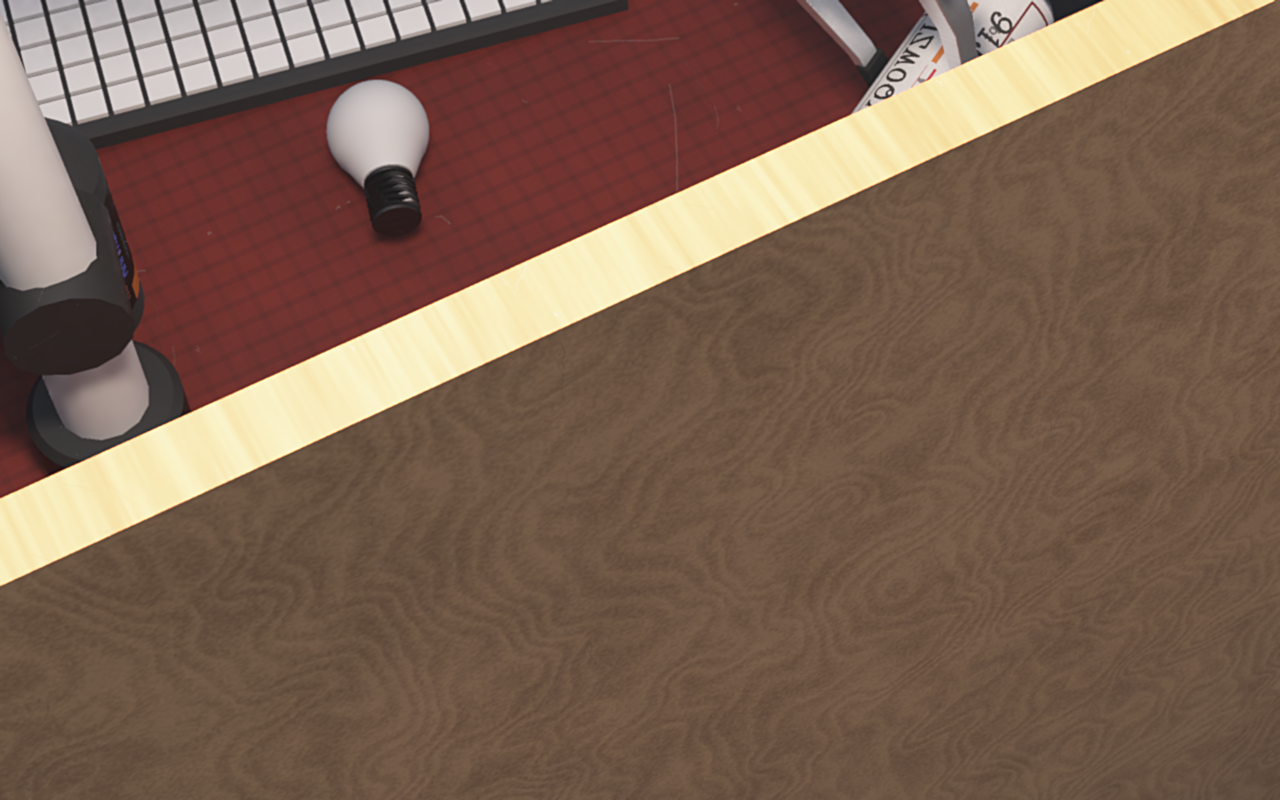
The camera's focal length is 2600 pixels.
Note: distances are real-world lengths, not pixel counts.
| line length point x=367, y=167 to point x=108, y=105 | 0.5 ft. |
| the bulb at pixel x=381, y=150 depth (from camera) | 4.2 ft. |
| nearer item, point x=108, y=105 vs point x=1127, y=793 | Point x=1127, y=793. |
| point x=367, y=167 range from camera | 4.2 ft. |
| dist the bulb at pixel x=381, y=150 to point x=505, y=698 | 2.0 ft. |
| farther object (point x=505, y=698 | point x=233, y=72) | Point x=233, y=72. |
| camera depth of point x=1008, y=14 | 3.9 ft. |
| distance from camera to point x=370, y=138 | 4.2 ft. |
